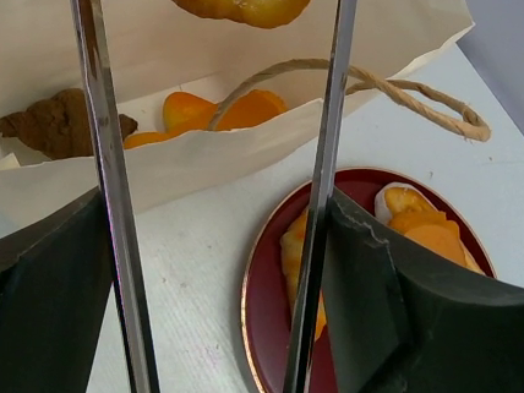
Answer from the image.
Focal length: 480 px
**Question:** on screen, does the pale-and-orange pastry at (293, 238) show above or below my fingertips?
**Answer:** The pale-and-orange pastry at (293, 238) appears below the fingertips in the frame.

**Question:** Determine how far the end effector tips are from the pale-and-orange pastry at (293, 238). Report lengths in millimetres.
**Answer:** The pale-and-orange pastry at (293, 238) is located 342 mm from the end effector's fingertips.

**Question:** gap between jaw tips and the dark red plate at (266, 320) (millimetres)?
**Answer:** Distance from the claw tips to the dark red plate is estimated at 359 mm.

